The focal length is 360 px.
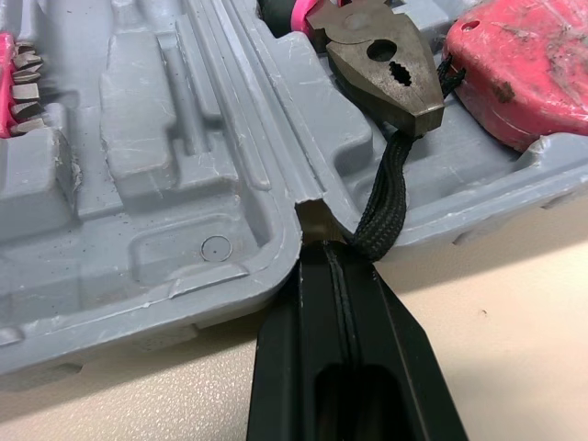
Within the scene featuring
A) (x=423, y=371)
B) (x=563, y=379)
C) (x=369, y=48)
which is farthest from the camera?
(x=369, y=48)

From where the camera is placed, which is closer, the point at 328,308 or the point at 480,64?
the point at 328,308

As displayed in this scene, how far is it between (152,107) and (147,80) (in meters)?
0.01

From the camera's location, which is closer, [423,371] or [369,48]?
[423,371]

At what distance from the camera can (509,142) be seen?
0.328 ft

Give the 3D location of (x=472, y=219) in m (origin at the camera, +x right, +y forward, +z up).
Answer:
(0.040, 0.076, 0.001)

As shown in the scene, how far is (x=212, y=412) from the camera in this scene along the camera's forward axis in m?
0.08

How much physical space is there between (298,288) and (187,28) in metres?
0.10

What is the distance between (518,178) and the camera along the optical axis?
0.08 metres

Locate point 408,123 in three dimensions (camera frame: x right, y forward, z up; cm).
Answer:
(3.1, 9.3, 2.6)

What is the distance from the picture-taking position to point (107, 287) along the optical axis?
88mm

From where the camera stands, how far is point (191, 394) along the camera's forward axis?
83mm

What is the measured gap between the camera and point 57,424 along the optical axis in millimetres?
81

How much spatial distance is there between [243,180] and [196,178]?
0.54 inches

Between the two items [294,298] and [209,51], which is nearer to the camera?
[294,298]

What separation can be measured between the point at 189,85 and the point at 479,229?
0.09 m

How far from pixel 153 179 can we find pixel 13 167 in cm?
3.6

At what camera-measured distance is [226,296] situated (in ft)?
0.21

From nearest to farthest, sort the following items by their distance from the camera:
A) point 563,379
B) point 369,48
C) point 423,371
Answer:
point 423,371 < point 563,379 < point 369,48

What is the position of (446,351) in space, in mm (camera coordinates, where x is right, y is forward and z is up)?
(37, 82, -30)

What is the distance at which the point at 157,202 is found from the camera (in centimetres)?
9.4

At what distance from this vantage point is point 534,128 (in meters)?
0.09

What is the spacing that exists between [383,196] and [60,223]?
0.273 ft
